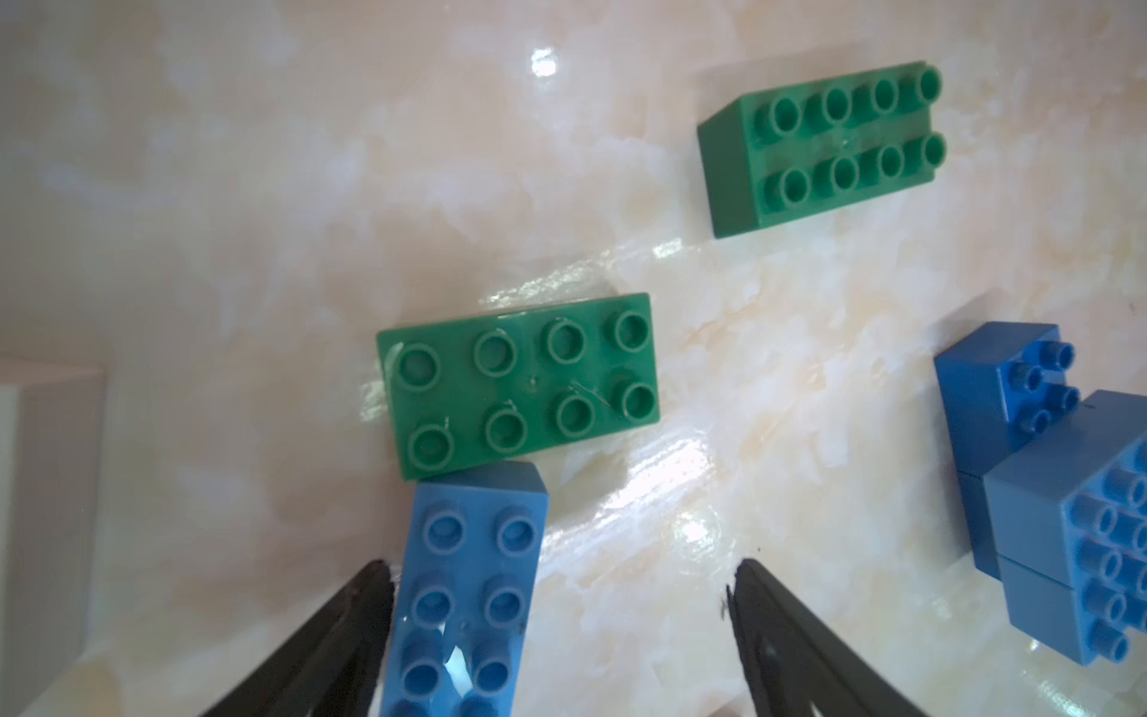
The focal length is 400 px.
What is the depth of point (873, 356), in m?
0.14
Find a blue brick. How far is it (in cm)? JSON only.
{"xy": [480, 509], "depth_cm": 8.4}
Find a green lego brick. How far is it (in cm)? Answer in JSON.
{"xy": [810, 147], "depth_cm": 10.7}
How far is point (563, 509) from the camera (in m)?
0.12
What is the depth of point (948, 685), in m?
0.18
